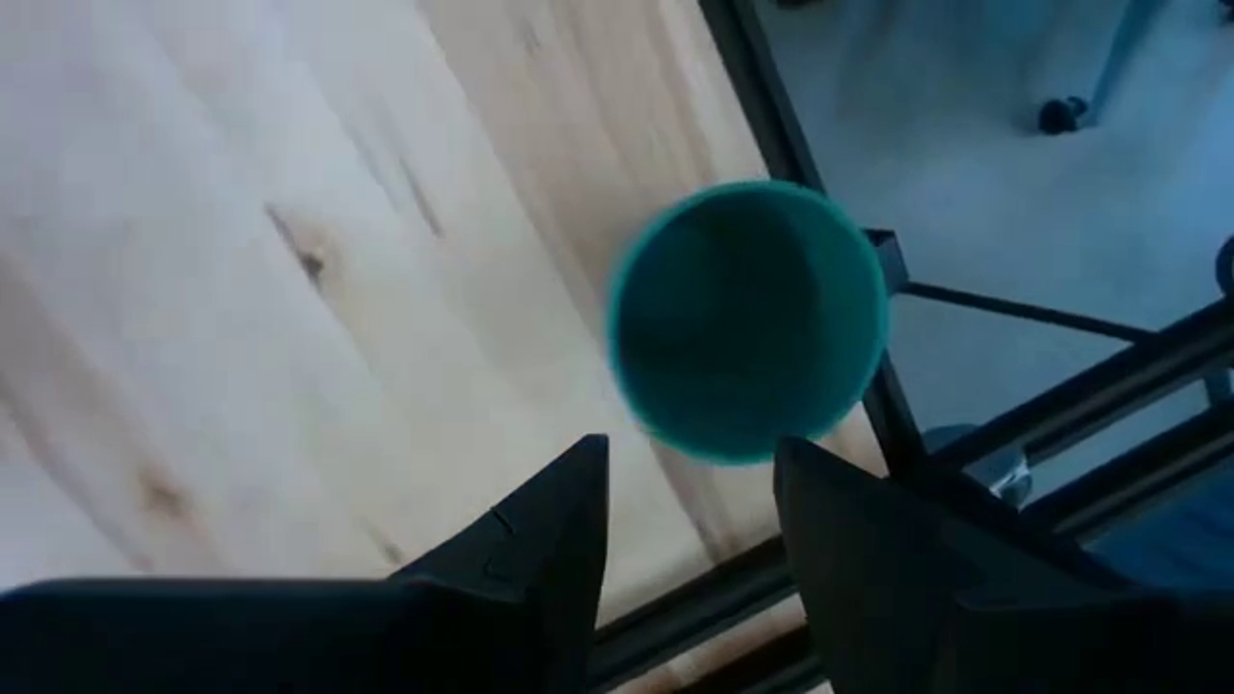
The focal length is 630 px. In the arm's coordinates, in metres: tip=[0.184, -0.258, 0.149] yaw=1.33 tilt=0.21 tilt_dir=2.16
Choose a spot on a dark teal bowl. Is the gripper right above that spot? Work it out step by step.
Dark teal bowl: pixel (747, 299)
Spot straight below the gripper: (595, 330)
Error right in the picture ≈ 0.059 m
Error up in the picture ≈ 0.014 m
Picture right, in the arm's axes = (cos(yaw), sin(yaw)) = (cos(1.33), sin(1.33)) = (0.238, 0.971)
Picture up, in the arm's axes = (-sin(yaw), cos(yaw)) = (-0.971, 0.238)
Move = error right × picture right + error up × picture up = 0.059 × (0.238, 0.971) + 0.014 × (-0.971, 0.238) = (0.000, 0.061) m
Target = tip + move = (0.184, -0.258) + (0.000, 0.061) = (0.184, -0.197) m
Distance to move = √(0.000² + 0.061²) = 0.061 m
Lined up (within 0.02 m)? 0.061 ≥ 0.02, so no
